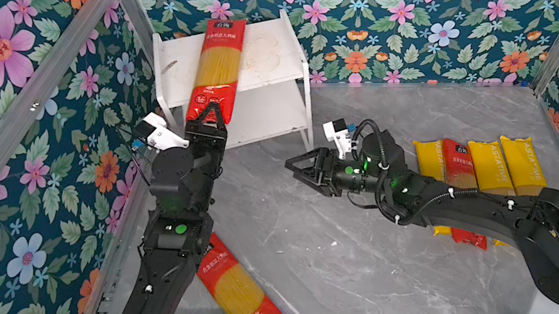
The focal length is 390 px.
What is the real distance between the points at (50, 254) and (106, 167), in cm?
24.1
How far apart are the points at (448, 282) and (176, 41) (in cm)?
80.5
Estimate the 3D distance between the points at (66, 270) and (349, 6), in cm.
90.8
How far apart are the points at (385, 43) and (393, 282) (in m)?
0.66
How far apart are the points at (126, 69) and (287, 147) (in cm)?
48.3
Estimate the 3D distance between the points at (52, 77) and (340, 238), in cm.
68.2
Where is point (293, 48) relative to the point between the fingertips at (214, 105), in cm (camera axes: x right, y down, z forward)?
13.7, -12.5, 9.6
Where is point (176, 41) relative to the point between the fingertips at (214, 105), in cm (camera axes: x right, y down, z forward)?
-12.4, -14.6, 12.7
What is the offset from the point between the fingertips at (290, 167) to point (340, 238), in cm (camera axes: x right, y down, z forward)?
10.0, 18.7, 15.0
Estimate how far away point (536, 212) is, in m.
0.51
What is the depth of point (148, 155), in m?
1.13
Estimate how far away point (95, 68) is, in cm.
91.2
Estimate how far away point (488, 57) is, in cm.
119.2
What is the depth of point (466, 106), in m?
1.18
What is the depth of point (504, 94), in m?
1.22
